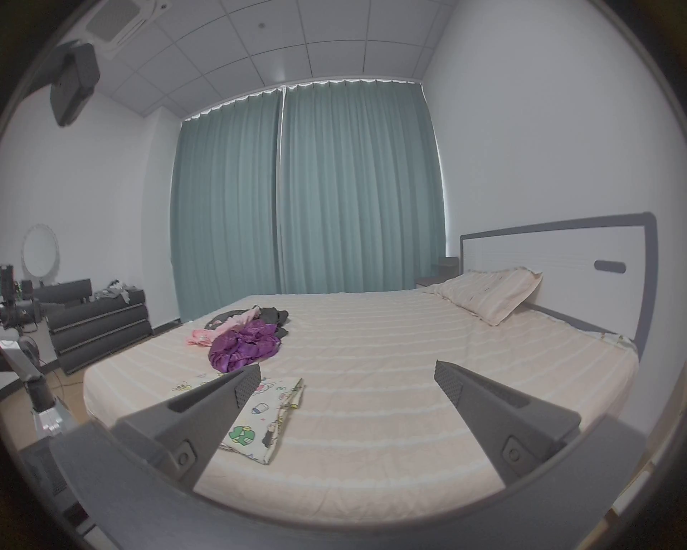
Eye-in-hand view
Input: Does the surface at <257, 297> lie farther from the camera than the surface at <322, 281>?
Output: no
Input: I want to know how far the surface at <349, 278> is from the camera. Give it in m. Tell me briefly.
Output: Looking through the camera, the surface at <349, 278> is about 1.85 m away.
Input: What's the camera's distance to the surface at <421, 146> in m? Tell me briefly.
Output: The surface at <421, 146> appears at a camera distance of 1.67 m.
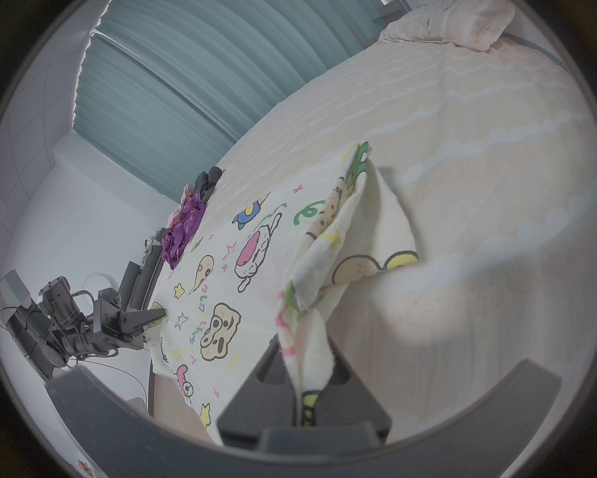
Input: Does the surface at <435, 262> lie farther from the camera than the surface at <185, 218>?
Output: no
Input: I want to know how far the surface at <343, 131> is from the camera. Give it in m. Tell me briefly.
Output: Looking through the camera, the surface at <343, 131> is about 0.18 m away.
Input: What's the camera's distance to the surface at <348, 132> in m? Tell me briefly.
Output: The surface at <348, 132> appears at a camera distance of 0.17 m.
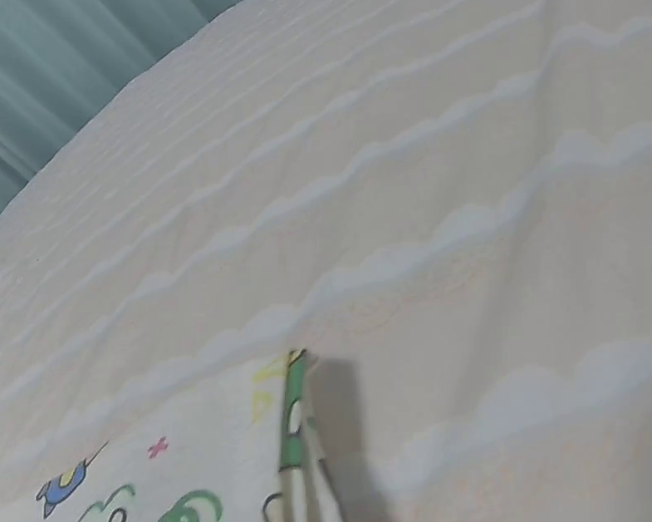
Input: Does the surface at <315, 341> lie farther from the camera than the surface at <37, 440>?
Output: no
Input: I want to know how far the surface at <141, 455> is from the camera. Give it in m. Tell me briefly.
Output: Looking through the camera, the surface at <141, 455> is about 0.12 m away.
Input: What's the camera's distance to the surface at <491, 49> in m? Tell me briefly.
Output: The surface at <491, 49> appears at a camera distance of 0.24 m.
